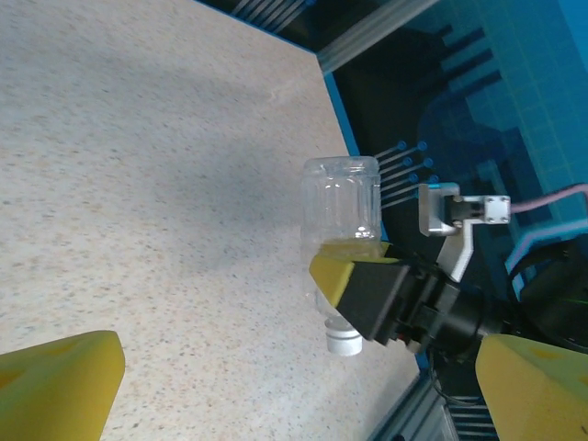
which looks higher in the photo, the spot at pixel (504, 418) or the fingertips the fingertips
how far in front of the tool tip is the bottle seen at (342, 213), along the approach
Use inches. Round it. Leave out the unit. 7
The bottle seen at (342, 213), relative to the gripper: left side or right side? right
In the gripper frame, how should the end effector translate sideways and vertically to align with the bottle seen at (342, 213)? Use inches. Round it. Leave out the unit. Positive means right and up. 1, -2
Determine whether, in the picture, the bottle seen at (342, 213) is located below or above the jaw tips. above
